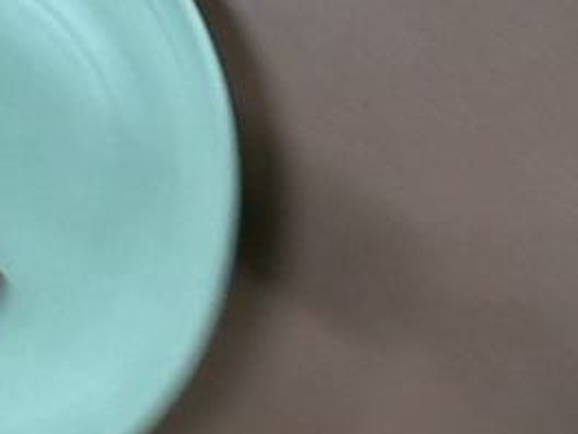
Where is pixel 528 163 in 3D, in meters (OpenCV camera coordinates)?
(0.069, -0.015, 0.238)

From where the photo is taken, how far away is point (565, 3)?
0.231 meters

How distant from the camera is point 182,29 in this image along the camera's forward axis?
0.231 meters

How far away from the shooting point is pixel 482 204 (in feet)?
0.792

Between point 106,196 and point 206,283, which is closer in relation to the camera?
point 206,283

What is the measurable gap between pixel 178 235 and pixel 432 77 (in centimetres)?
8.5

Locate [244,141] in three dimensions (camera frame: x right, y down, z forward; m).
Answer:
(-0.013, -0.022, 0.250)

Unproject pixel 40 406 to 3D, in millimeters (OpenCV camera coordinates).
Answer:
(-74, 57, 261)

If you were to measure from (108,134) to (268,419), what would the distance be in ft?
0.319

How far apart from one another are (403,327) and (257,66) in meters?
0.087

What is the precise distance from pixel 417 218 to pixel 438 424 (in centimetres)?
6.3

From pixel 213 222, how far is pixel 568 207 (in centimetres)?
10.0

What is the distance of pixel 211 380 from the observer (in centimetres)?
26.1

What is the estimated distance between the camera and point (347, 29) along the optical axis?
0.242 meters

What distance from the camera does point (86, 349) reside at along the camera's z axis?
0.849 feet

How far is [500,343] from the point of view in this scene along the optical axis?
0.245 metres

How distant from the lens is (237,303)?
25.6 centimetres

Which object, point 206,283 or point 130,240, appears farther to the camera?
point 130,240

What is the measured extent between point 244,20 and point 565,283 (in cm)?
12.0

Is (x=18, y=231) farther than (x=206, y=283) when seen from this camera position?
Yes

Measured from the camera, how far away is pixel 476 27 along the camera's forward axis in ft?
0.774
